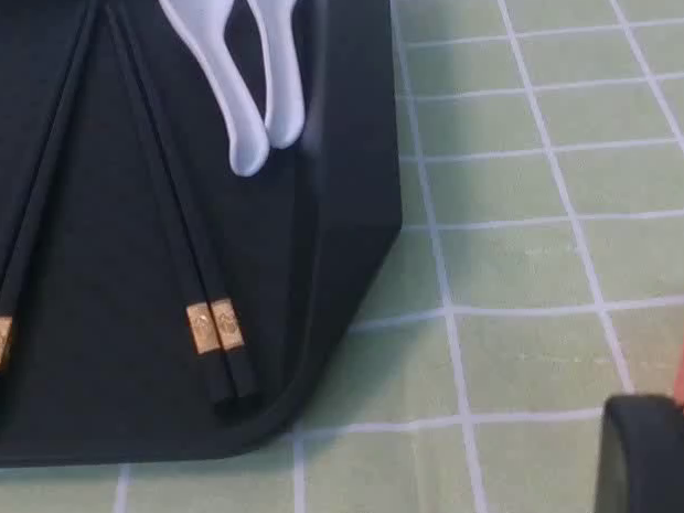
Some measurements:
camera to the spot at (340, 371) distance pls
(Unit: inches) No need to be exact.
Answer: About 12 in
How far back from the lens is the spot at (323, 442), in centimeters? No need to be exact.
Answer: About 30 cm
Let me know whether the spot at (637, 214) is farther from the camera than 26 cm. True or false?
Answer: True
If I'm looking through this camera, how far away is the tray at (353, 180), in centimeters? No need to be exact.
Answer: About 33 cm
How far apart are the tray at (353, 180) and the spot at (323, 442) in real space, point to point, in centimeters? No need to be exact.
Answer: About 9 cm
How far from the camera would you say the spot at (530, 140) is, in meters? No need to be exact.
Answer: About 0.39 m
